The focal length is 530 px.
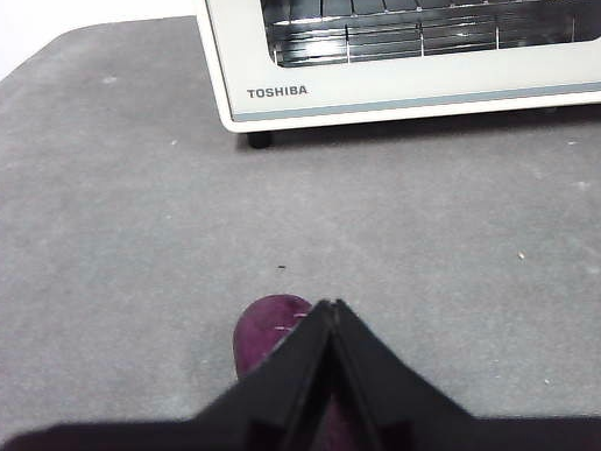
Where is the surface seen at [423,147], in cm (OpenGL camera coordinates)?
(9.2, 5.8, -38.8)

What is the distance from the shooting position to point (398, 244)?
0.308 metres

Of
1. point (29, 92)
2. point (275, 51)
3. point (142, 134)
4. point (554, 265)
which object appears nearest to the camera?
point (554, 265)

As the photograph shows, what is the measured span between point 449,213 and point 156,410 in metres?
0.197

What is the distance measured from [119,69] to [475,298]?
1.590ft

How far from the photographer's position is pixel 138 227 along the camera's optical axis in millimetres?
355

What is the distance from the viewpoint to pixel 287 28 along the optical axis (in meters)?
0.341

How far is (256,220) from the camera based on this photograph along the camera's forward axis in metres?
0.344

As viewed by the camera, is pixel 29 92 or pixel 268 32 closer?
pixel 268 32

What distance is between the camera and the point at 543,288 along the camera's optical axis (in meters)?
0.267

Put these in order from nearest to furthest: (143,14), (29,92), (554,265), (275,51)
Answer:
(554,265) → (275,51) → (29,92) → (143,14)

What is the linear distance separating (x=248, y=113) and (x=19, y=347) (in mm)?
202

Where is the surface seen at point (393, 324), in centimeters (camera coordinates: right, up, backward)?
(4.6, -4.9, -26.2)

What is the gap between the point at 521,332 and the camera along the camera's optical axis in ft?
0.815

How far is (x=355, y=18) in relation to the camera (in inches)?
13.26

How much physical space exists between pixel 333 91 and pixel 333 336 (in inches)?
11.11

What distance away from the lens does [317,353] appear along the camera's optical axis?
102 mm

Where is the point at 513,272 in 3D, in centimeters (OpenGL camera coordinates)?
(11.4, -2.5, -27.9)

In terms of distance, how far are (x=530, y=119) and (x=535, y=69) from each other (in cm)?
5.8

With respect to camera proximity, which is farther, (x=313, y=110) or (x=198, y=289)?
(x=313, y=110)

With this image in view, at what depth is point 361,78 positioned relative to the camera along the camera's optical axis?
1.180 ft

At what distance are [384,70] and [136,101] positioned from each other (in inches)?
10.59

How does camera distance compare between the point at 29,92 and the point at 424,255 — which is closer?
the point at 424,255
